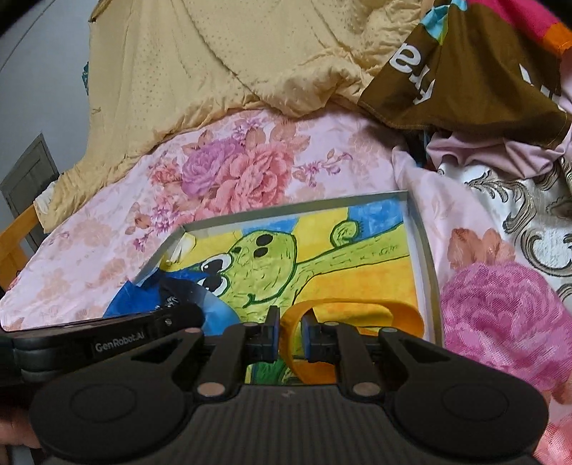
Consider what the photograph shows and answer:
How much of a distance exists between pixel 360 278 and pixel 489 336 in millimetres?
135

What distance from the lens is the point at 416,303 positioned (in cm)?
20.1

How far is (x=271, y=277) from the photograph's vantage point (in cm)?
29.5

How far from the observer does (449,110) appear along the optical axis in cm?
24.6

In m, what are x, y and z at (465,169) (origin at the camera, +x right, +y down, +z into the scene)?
(0.223, -0.100, 0.272)

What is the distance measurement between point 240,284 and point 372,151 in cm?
29.5

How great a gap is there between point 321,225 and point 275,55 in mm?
460

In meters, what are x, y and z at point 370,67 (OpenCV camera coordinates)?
(0.154, -0.342, 0.398)

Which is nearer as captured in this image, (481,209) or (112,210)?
(481,209)

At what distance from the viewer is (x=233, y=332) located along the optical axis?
0.294 feet

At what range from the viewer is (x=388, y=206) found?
0.985 ft

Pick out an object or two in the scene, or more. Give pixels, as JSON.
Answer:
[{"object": "orange band", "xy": [358, 308]}]

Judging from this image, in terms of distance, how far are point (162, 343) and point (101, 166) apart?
0.811 metres

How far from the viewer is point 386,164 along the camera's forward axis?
0.381 m

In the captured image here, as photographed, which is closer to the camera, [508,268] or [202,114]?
[508,268]

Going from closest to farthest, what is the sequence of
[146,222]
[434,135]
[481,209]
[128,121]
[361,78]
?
[481,209]
[434,135]
[361,78]
[146,222]
[128,121]

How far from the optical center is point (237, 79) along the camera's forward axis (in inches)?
20.04

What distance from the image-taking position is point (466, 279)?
17.7cm
